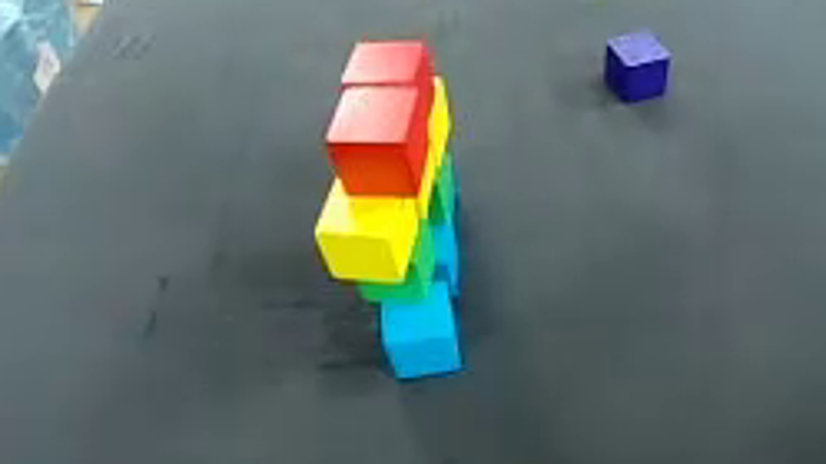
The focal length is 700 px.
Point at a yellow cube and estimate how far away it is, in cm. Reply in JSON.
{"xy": [366, 230], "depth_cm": 25.6}
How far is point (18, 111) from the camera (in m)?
1.574
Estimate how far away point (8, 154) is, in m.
1.639
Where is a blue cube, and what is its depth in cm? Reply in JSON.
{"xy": [419, 329], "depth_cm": 29.6}
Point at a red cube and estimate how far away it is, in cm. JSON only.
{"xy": [383, 120], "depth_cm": 24.9}
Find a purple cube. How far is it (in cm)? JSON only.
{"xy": [641, 61], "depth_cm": 40.1}
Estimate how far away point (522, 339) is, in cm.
32.5
